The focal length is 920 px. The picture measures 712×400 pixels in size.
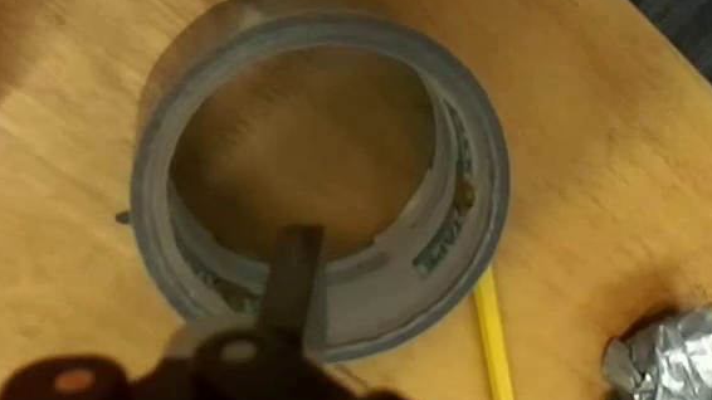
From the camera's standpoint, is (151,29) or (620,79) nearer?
(151,29)

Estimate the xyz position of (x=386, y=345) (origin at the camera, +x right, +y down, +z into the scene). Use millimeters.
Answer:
(8, 37, 240)

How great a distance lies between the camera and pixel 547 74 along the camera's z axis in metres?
0.27

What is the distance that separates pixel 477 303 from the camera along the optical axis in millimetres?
290

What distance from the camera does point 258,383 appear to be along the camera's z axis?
0.363ft

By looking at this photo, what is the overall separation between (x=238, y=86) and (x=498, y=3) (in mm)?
79

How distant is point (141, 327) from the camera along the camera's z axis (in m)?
0.28

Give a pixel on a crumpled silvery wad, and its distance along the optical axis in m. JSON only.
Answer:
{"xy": [672, 384], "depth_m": 0.297}

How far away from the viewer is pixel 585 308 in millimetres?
303

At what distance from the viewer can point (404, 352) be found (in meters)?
0.29

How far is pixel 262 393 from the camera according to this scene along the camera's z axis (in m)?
0.11

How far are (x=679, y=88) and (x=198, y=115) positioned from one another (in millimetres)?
148

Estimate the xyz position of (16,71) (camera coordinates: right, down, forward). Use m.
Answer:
(-0.089, -0.034, 0.245)

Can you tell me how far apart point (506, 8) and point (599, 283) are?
98 millimetres

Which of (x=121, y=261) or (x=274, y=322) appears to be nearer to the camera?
(x=274, y=322)

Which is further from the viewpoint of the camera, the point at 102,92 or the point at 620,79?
the point at 620,79

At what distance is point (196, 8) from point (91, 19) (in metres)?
0.03

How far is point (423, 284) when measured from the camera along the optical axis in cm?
24.5
